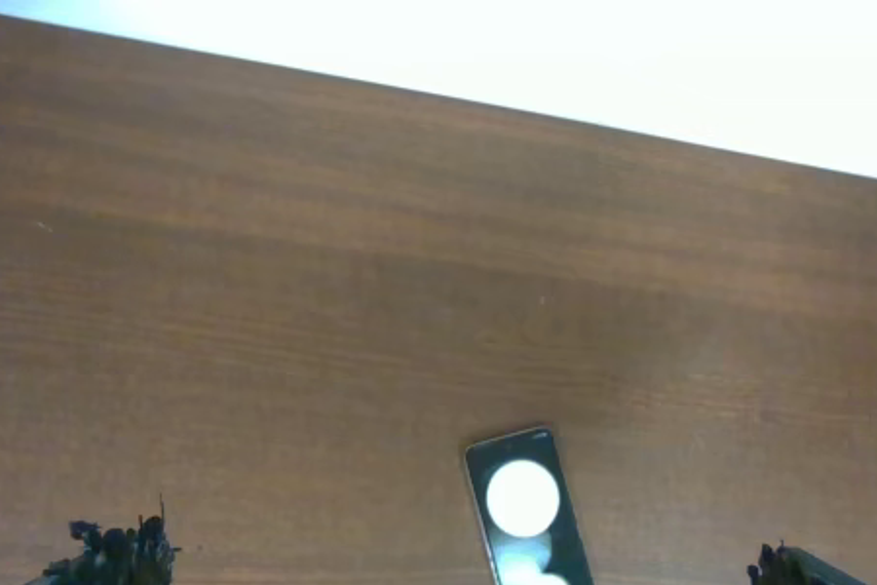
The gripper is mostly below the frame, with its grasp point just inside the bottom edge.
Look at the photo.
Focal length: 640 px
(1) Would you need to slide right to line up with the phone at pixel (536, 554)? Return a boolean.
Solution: true
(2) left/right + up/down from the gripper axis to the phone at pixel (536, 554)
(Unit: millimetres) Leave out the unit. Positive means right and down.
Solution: 46, 269
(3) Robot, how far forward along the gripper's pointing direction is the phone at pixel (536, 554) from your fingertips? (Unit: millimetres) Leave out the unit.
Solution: 285
